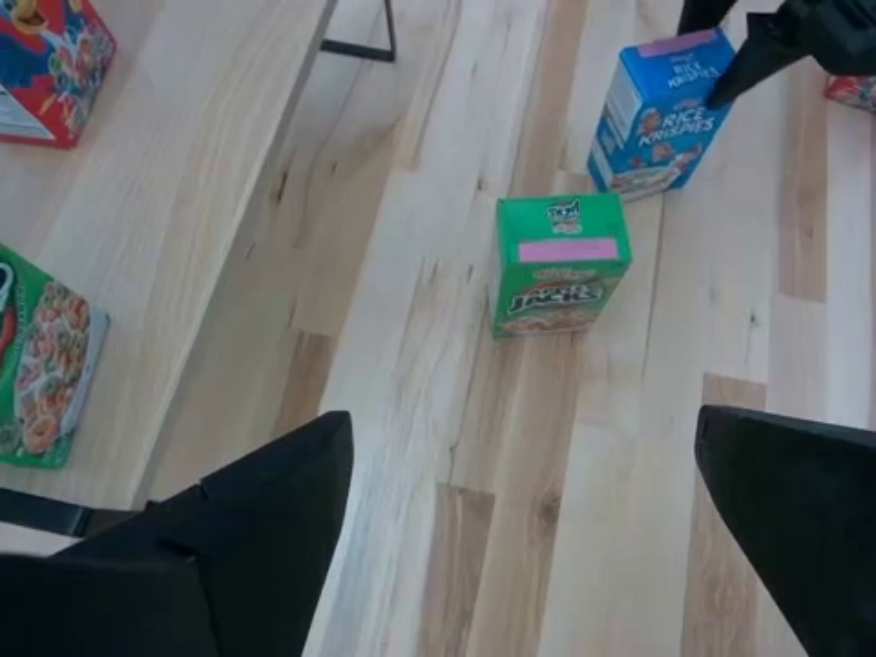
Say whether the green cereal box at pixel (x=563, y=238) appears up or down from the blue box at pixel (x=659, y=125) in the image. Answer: down
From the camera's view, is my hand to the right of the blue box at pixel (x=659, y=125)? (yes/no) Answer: no
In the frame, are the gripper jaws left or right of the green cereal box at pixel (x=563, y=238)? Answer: left
